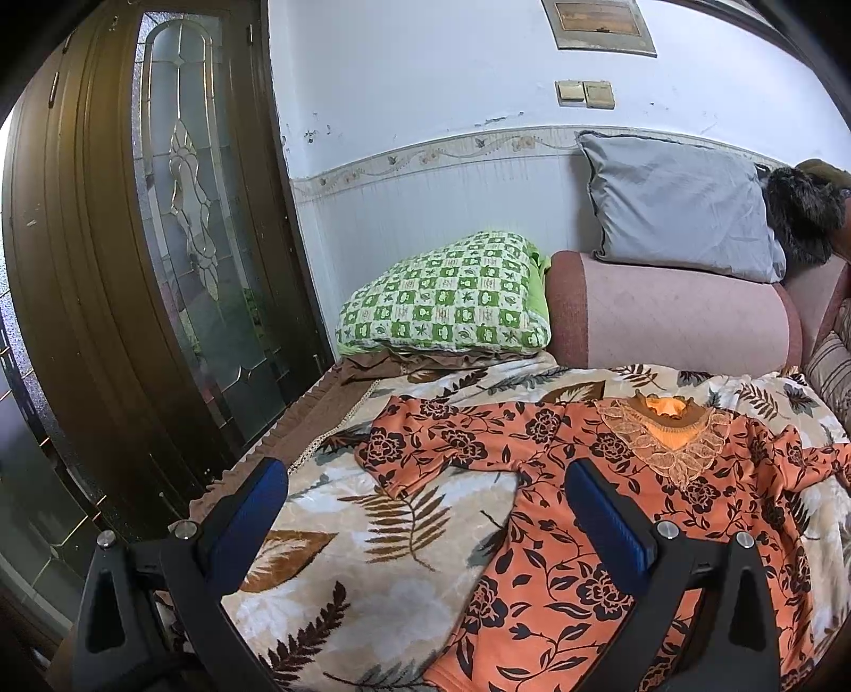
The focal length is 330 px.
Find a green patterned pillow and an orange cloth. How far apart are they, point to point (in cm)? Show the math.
Green patterned pillow: pixel (474, 291), depth ≈ 69.6 cm
Orange cloth: pixel (545, 609), depth ≈ 25.0 cm
Gap in the image plane ≈ 41.2 cm
Depth gap = 69.6 - 25.0 = 44.6 cm
Straight-line distance = √(gap in the image plane² + depth gap²) = √(41.2² + 44.6²) = 60.7 cm
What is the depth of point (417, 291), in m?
0.75
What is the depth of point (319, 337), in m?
1.25
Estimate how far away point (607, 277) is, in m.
0.68
